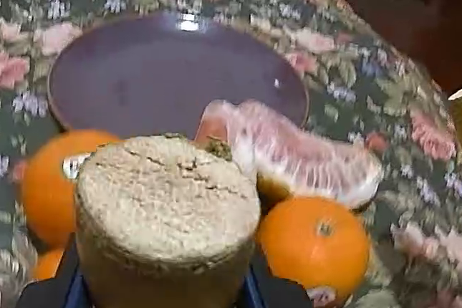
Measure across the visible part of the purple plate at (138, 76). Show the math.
Physical size: about 19.6 cm
Opposite edges: (49, 75), (298, 75)
Size in the image = 298 - 49 = 249 px
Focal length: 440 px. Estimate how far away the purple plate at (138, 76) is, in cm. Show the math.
Depth = focal length * physical size / size in the image = 440 * 19.6 / 249 = 34.6 cm
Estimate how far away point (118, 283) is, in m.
0.085
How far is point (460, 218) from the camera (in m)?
0.293
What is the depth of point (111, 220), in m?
0.082
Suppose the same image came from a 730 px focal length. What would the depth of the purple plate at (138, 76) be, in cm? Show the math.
Depth = focal length * physical size / size in the image = 730 * 19.6 / 249 = 57.5 cm
